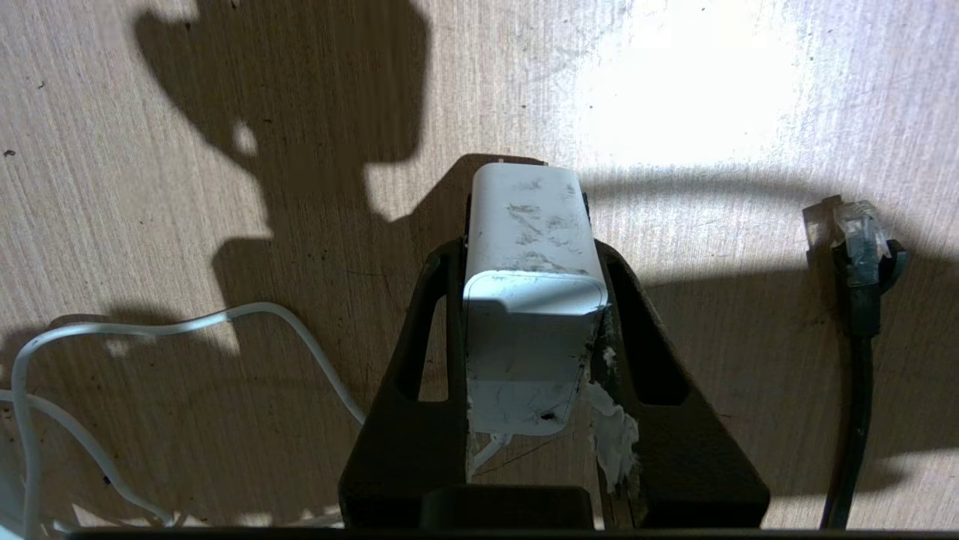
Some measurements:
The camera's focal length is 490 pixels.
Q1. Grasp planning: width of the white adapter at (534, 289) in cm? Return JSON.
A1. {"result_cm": 2.9}

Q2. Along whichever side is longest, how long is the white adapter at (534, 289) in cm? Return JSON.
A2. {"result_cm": 6.9}

